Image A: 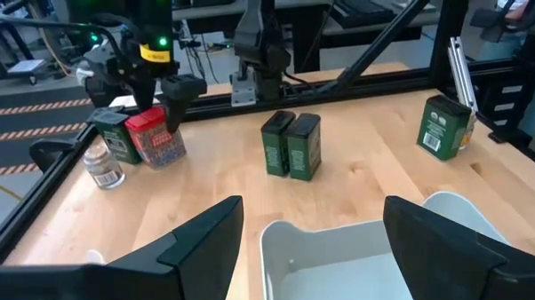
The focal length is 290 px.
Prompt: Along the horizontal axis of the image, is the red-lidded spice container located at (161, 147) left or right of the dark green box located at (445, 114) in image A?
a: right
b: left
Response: b

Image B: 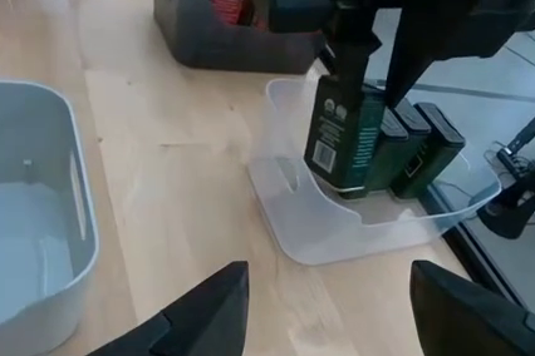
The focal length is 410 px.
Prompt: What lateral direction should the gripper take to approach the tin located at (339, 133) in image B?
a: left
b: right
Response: b

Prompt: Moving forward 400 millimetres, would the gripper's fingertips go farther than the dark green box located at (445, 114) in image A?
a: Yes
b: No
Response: a

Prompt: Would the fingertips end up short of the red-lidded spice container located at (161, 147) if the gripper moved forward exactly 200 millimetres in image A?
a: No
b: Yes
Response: b

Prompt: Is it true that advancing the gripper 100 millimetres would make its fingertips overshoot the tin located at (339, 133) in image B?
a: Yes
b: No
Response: b

